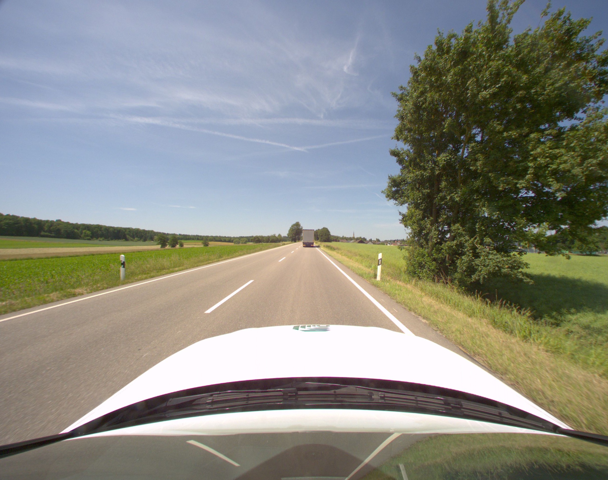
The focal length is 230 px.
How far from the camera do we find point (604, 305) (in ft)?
21.4

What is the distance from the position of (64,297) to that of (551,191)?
565 inches

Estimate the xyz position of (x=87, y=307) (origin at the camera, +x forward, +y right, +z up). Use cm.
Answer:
(540, -524, -162)

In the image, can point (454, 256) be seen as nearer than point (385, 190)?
Yes

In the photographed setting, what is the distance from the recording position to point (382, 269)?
1357 cm

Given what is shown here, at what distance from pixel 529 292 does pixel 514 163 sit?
5982mm

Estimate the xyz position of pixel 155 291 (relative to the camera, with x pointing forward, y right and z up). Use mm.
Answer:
(7065, -4755, -1614)

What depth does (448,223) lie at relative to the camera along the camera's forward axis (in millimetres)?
10038

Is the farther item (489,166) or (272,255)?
(272,255)

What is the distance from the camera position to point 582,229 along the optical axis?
757cm

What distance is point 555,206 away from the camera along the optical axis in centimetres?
615

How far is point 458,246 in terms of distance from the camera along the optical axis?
8366 mm

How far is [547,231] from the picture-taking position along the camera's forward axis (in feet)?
23.2

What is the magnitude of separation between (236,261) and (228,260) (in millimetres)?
1164

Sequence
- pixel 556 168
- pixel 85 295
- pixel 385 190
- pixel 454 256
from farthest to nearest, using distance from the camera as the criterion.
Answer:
1. pixel 385 190
2. pixel 454 256
3. pixel 85 295
4. pixel 556 168

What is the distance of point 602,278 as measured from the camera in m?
11.6

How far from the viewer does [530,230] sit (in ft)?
19.4

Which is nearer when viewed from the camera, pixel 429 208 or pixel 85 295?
pixel 85 295

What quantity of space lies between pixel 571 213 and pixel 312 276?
334 inches

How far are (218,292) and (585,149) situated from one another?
34.1ft

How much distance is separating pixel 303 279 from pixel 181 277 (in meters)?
5.21

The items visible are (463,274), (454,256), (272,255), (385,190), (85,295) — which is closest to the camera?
(85,295)

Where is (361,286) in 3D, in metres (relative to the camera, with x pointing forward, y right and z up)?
(7.37, 1.72, -1.55)
